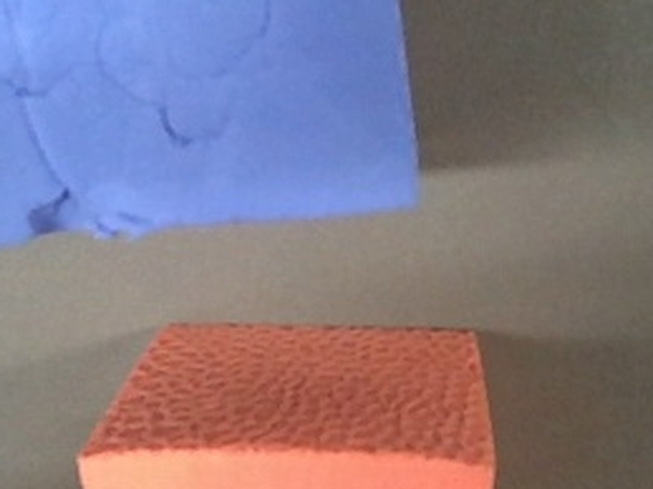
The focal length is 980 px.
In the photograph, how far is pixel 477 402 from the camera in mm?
157

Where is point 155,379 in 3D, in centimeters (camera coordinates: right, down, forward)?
(-2.9, 2.3, 16.5)

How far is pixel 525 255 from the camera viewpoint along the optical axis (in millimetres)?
183

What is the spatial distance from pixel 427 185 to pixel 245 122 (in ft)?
0.228

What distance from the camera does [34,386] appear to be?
7.69 inches

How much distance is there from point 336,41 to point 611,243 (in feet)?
0.290

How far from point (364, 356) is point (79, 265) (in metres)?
0.058

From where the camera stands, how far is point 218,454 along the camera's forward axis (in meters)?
0.139

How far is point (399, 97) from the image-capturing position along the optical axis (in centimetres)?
11.6

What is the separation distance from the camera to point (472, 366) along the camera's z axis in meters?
0.171

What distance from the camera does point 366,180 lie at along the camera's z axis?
4.69 inches

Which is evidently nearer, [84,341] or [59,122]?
[59,122]

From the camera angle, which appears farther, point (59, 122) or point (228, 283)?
point (228, 283)

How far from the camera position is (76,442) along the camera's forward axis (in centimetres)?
19.8

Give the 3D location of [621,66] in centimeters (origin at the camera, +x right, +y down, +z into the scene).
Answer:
(5.3, -3.2, 17.4)

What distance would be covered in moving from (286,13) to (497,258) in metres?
0.084

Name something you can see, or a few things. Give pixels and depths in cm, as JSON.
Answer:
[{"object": "purple cube", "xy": [150, 21], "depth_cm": 11.5}, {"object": "orange block", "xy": [291, 434], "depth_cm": 14.4}]
